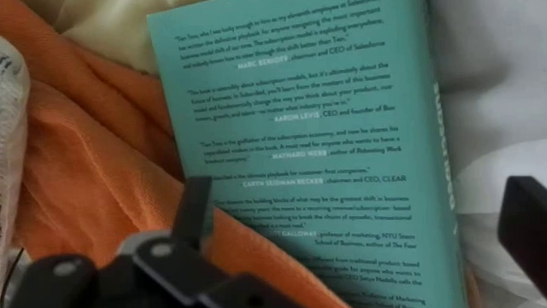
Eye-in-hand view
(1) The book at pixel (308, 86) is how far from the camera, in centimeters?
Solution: 29.4
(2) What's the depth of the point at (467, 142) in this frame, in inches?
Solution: 11.1
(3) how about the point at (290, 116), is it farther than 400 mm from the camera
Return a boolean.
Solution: false
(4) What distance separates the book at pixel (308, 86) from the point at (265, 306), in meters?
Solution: 0.213
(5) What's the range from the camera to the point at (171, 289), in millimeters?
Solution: 102
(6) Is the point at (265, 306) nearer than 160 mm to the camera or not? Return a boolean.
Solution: true
